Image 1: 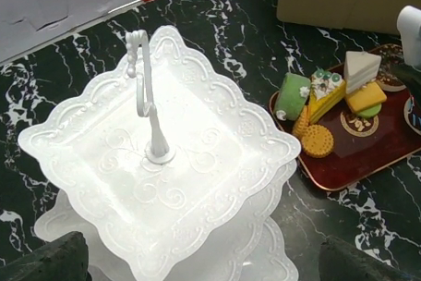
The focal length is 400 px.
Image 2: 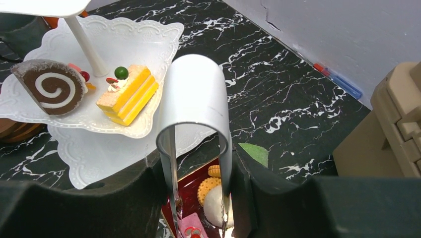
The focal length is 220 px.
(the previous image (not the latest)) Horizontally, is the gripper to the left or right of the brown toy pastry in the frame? left
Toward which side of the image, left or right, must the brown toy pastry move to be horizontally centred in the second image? right
